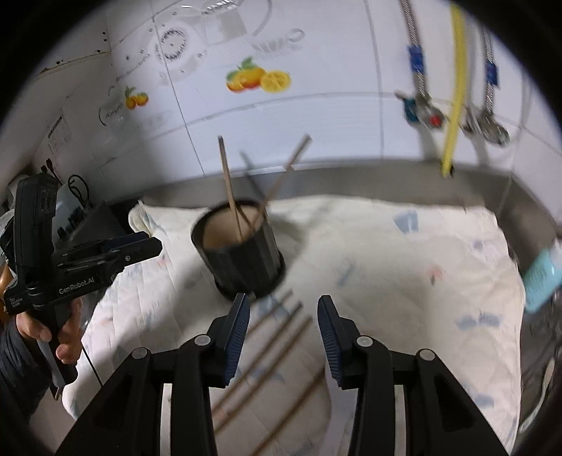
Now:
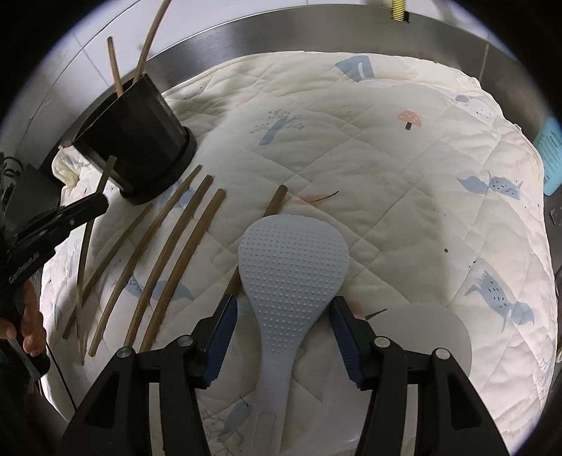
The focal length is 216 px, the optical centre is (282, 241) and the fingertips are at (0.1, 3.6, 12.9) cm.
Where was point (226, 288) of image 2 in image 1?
[310, 380]
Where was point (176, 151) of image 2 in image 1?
[274, 272]
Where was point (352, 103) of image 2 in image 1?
[399, 259]
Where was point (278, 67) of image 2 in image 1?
[351, 215]
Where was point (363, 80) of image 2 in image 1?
[410, 234]
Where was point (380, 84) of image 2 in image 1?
[421, 238]
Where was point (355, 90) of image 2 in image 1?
[403, 245]
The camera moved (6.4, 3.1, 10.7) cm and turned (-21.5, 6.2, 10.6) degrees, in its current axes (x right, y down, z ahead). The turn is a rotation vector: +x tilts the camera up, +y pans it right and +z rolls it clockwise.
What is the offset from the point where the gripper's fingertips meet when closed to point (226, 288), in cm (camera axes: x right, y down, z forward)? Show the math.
Same point in image 1: (310, 380)
Lens distortion: too large to triangulate
Depth by eye ≈ 13.9 cm
Right of the camera ≈ -3.8 cm
Down from the camera ≈ 3.2 cm
From the fingertips = (right, down, depth) - fingertips = (-3.8, 3.2, 13.9) - (0.1, 3.6, 12.9) = (-3.9, -0.4, 1.0) cm
Between the fingers? maybe
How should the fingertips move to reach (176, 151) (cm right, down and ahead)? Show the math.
Same point in image 1: (274, 272)
Lens distortion: too large to triangulate
Depth by eye ≈ 18.8 cm
Right of the camera ≈ -10.9 cm
Down from the camera ≈ -9.3 cm
From the fingertips = (right, down, depth) - fingertips = (-10.9, -9.3, 18.8) - (0.1, 3.6, 12.9) = (-11.0, -12.9, 5.9) cm
Between the fingers? no
